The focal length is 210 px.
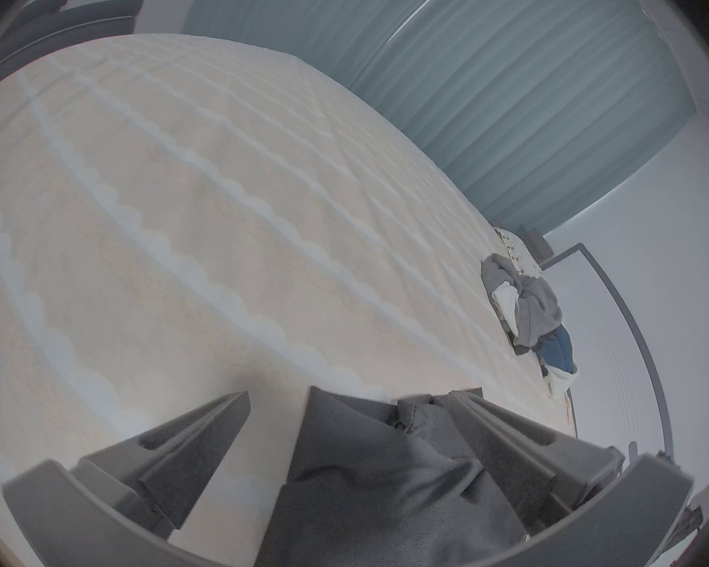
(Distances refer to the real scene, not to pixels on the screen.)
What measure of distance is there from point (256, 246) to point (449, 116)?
1.504 meters

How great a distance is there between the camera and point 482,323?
1.027 ft

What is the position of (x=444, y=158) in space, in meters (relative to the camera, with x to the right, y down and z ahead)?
(0.588, -0.822, 1.241)

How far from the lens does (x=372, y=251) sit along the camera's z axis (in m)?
0.216

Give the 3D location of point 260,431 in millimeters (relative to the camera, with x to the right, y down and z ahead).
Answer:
(-46, 72, 86)

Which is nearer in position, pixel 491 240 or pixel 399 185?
pixel 399 185

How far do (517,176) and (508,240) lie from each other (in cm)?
53.6

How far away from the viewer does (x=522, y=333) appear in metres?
0.344

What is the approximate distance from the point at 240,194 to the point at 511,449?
0.688 feet

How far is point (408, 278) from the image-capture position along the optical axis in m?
0.234

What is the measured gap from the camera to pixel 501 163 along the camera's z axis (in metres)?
1.147

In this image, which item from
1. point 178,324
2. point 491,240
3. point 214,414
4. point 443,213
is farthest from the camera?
point 491,240

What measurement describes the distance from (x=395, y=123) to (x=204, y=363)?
154.9cm

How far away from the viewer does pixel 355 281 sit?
179 mm

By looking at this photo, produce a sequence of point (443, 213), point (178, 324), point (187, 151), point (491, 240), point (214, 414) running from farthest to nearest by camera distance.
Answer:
point (491, 240) > point (443, 213) > point (187, 151) > point (178, 324) > point (214, 414)

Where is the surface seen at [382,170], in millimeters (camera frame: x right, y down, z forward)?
(54, -212, 375)

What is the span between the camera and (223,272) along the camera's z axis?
0.114 m

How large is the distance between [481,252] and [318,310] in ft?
1.875

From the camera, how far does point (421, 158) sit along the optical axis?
2.642ft

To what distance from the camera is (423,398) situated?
0.509ft

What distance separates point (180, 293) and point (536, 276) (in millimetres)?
1179

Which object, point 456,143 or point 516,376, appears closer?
point 516,376

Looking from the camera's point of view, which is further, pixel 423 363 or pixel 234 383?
pixel 423 363
